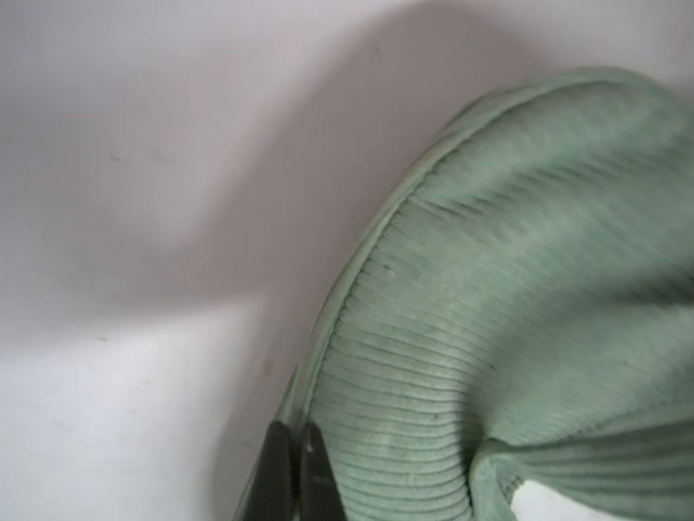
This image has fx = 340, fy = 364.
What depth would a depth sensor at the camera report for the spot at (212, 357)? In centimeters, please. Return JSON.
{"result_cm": 13.8}

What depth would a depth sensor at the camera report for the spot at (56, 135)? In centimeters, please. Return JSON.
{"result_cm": 10.9}

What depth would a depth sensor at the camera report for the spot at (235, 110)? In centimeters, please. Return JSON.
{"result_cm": 12.4}

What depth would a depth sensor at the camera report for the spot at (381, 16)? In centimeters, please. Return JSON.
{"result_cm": 13.2}

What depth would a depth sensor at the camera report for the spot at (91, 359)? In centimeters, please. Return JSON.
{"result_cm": 12.5}

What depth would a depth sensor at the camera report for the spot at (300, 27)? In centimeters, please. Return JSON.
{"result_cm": 12.5}

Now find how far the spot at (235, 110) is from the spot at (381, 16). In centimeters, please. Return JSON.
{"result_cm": 6.6}

